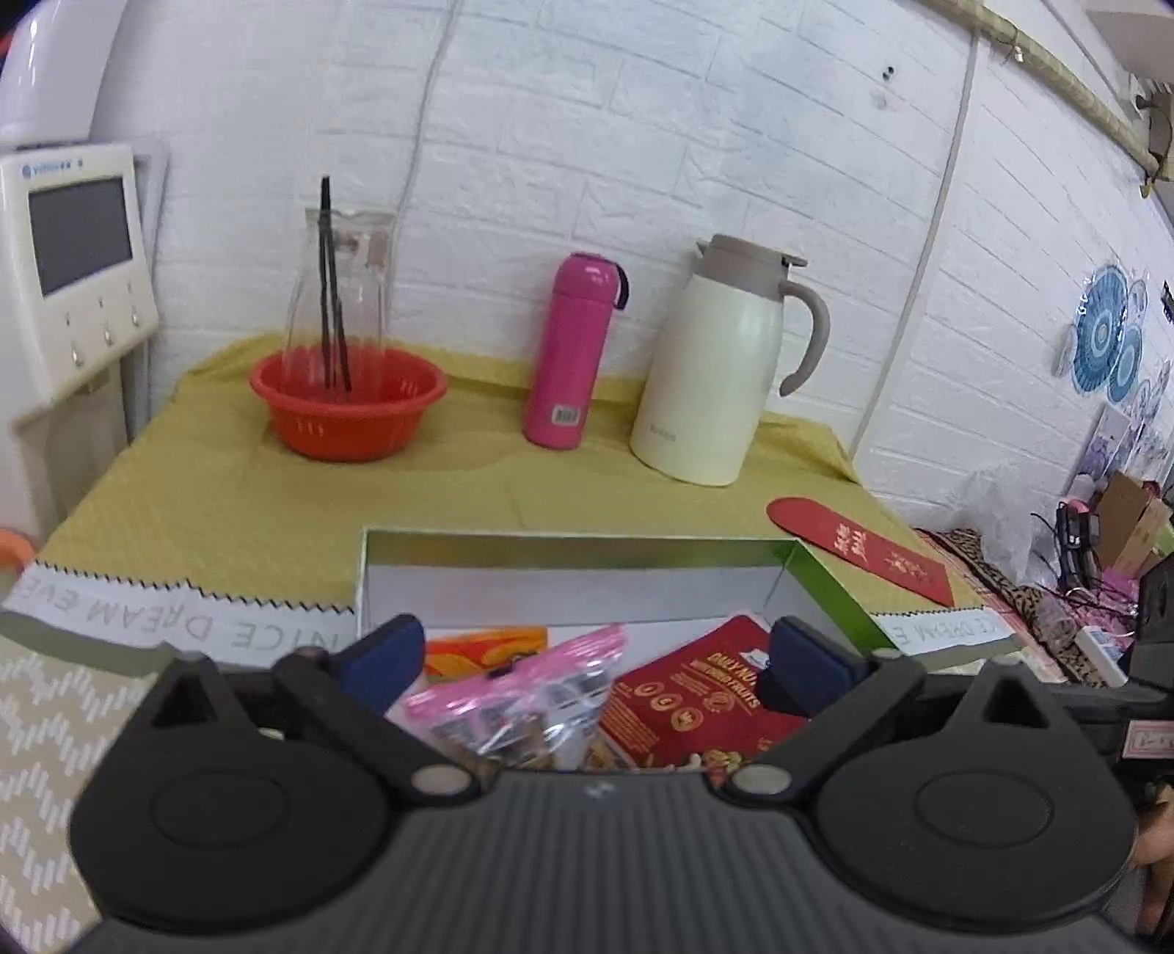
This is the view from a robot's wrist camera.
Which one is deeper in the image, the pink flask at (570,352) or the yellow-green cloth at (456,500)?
The pink flask
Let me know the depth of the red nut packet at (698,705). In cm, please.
24.8 cm
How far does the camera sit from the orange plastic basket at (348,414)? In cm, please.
38.2 cm
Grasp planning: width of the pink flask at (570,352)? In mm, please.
64 mm
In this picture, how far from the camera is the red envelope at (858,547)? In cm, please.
53.4 cm
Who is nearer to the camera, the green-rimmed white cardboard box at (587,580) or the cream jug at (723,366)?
The green-rimmed white cardboard box
